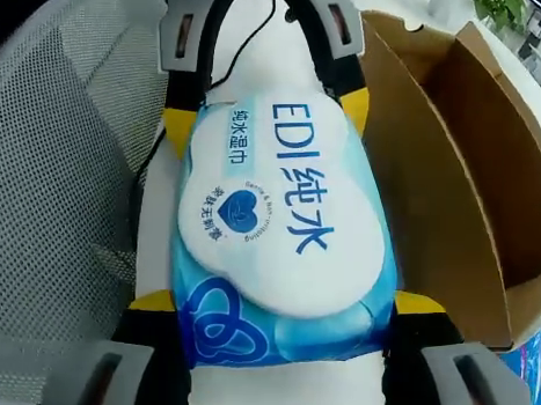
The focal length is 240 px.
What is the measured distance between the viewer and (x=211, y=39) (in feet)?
0.354

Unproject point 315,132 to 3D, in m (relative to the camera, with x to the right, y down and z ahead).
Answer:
(0.020, -0.030, 0.102)

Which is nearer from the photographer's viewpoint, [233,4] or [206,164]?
[206,164]

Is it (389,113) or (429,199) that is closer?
(429,199)

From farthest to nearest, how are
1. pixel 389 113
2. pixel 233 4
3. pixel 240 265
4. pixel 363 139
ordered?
pixel 233 4, pixel 363 139, pixel 389 113, pixel 240 265

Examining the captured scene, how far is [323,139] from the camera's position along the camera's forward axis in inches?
3.94

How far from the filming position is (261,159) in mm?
95

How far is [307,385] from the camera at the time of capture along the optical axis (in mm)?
130

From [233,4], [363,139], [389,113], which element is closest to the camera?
[389,113]

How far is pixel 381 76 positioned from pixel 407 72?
0.038 meters

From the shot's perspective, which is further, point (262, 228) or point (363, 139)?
point (363, 139)

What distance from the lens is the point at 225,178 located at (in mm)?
91

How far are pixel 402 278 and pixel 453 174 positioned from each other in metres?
0.095

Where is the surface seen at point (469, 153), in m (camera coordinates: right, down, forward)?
(0.228, -0.051, 0.208)

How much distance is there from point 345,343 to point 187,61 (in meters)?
0.145

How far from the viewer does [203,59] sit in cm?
11.0

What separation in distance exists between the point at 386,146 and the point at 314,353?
16.2cm

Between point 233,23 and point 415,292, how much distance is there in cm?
40.2

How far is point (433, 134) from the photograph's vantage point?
0.115 m

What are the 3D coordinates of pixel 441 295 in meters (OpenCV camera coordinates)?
(0.104, 0.060, 0.116)

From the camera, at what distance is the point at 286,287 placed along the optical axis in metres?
0.072

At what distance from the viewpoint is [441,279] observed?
118 millimetres

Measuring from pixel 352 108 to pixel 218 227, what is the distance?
104 mm
